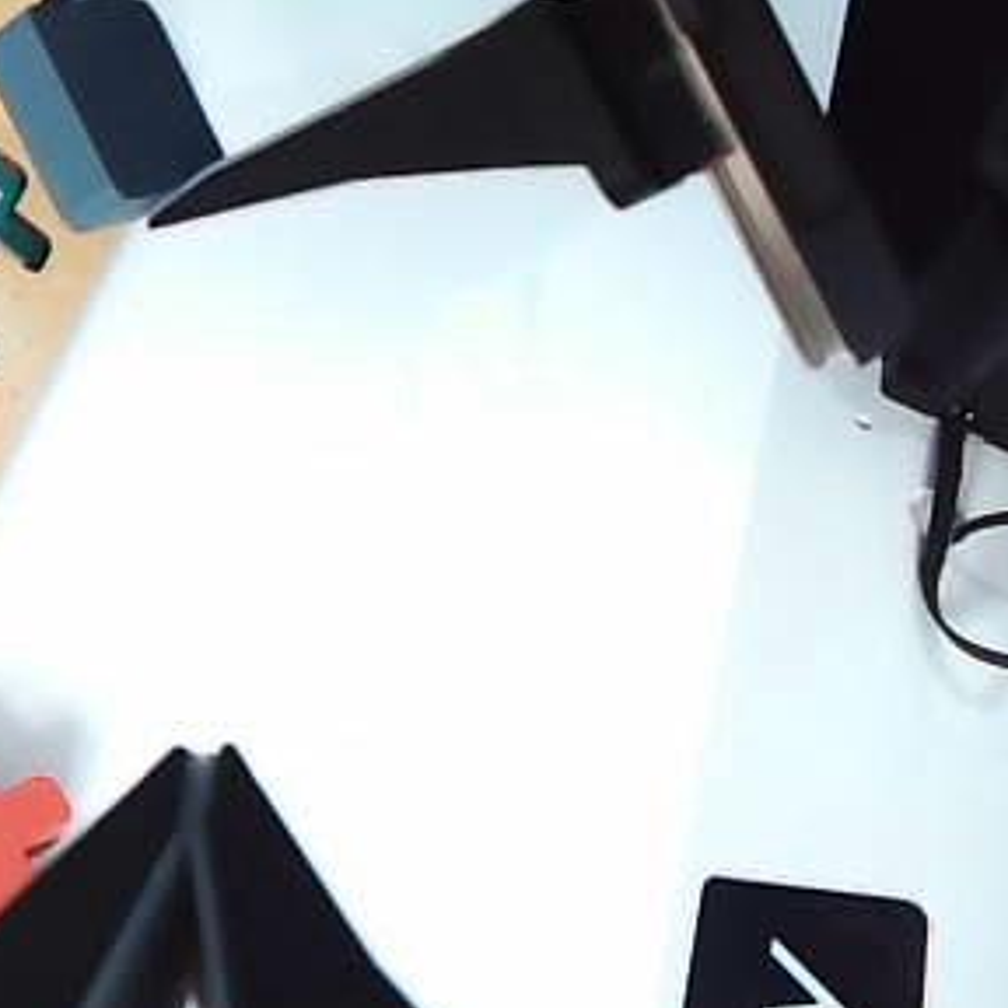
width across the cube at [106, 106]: 0.025 metres
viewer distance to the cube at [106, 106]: 0.213 metres
